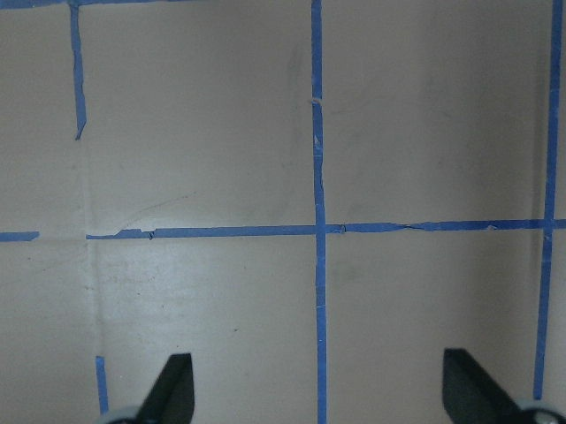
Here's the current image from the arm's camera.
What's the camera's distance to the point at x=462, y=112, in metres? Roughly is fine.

0.42 metres

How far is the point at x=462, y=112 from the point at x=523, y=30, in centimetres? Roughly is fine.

10 centimetres

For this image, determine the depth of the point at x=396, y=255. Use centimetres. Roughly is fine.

44 centimetres

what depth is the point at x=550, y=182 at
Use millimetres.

424 millimetres

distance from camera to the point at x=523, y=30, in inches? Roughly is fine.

16 inches

